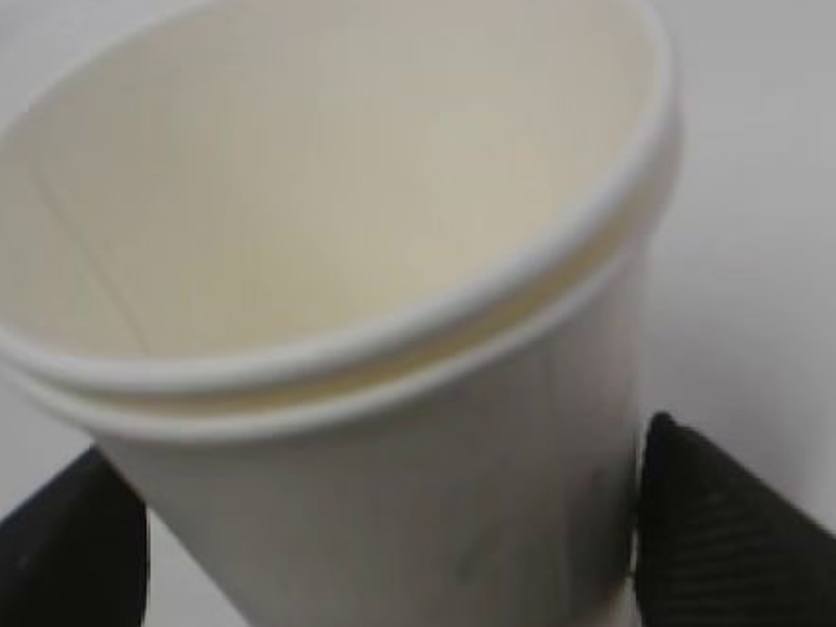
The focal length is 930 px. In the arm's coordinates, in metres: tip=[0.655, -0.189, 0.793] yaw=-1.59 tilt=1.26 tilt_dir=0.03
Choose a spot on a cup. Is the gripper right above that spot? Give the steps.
Cup: pixel (358, 307)
Going straight down, the gripper lands at: (425, 615)
Offset right in the image ≈ -0.004 m
Offset up in the image ≈ 0.029 m
Image right, in the arm's axes = (cos(yaw), sin(yaw)) = (cos(-1.59), sin(-1.59)) = (-0.019, -1.000)
Image up, in the arm's axes = (-sin(yaw), cos(yaw)) = (1.000, -0.019)
Move = offset right × image right + offset up × image up = -0.004 × (-0.019, -1.000) + 0.029 × (1.000, -0.019) = (0.029, 0.003) m
New position = tip + move = (0.655, -0.189) + (0.029, 0.003) = (0.684, -0.186) m
Length of the move = √(0.029² + 0.003²) = 0.029 m
Lined up (within 0.02 m)? 0.029 ≥ 0.02, so no
